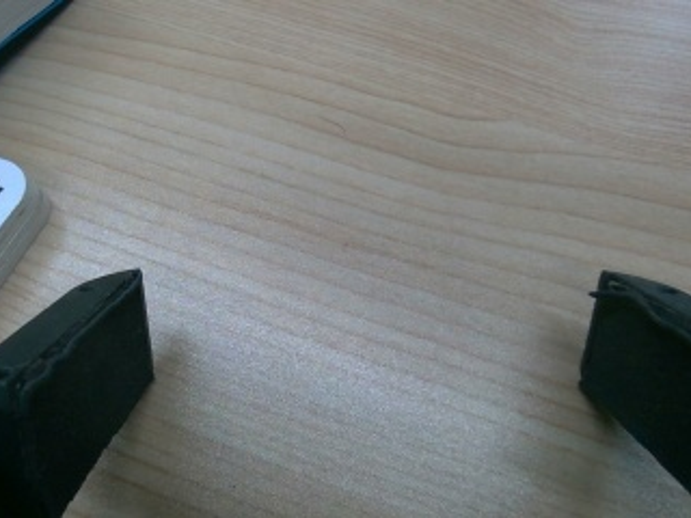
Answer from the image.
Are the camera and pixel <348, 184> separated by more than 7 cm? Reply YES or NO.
YES

